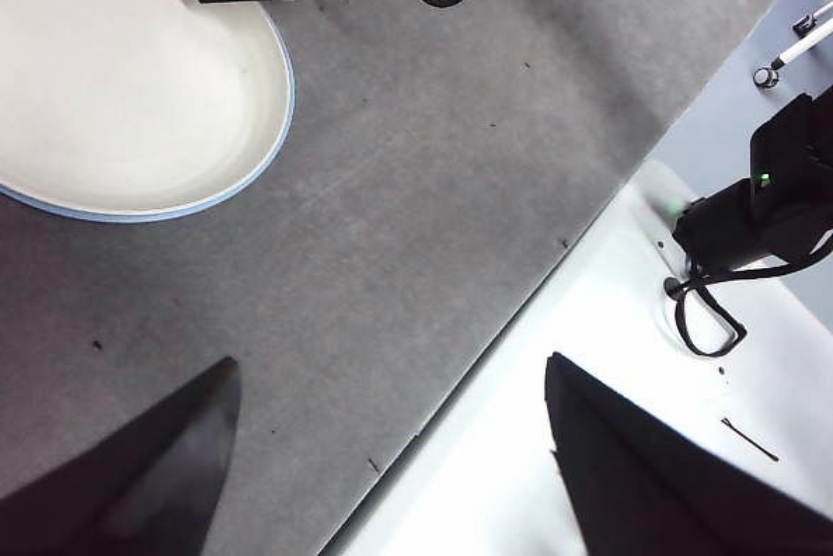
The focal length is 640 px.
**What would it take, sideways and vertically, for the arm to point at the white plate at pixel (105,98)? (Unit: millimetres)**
164 mm to the left / 8 mm up

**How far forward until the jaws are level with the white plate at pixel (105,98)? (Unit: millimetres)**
258 mm

